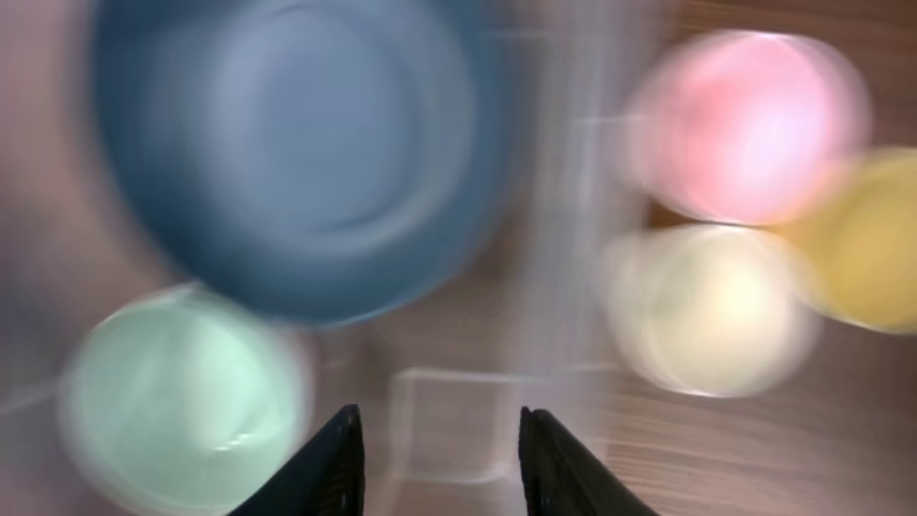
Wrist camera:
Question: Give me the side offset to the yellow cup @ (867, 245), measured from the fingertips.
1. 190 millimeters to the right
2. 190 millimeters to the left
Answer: 1.

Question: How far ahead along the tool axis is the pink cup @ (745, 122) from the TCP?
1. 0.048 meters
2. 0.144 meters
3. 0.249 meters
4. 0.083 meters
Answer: 2.

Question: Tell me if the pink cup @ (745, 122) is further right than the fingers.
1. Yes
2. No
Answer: 1.

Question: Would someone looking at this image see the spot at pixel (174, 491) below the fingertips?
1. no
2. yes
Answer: 2.

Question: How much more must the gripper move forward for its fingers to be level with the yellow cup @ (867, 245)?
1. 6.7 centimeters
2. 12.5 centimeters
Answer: 2.

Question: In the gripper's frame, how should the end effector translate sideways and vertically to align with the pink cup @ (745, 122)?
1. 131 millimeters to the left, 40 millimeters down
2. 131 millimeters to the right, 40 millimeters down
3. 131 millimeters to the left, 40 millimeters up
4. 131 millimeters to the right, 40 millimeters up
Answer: 4.

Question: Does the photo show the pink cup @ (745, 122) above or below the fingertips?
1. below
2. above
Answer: 2.

